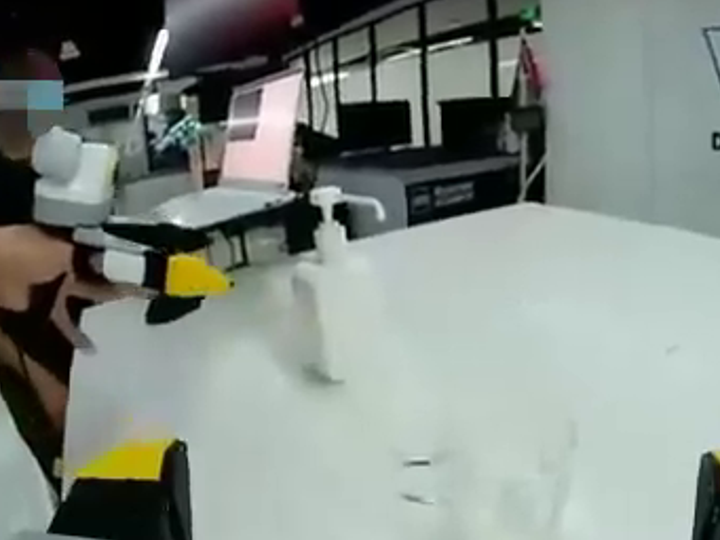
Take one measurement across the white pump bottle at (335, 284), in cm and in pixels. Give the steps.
True size ≈ 8.4 cm
Edges: (294, 283), (376, 286)
Apparent size = √((376 - 294)² + (286 - 283)²) = 82 px
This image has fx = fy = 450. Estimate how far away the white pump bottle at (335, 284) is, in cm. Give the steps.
Depth = focal length · true size / apparent size = 450 · 8.4 / 82 = 46.1 cm
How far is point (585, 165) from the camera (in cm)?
278.5
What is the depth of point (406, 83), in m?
4.514
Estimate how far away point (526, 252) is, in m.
0.859
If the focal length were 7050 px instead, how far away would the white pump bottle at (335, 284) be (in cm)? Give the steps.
Depth = focal length · true size / apparent size = 7050 · 8.4 / 82 = 722.2 cm
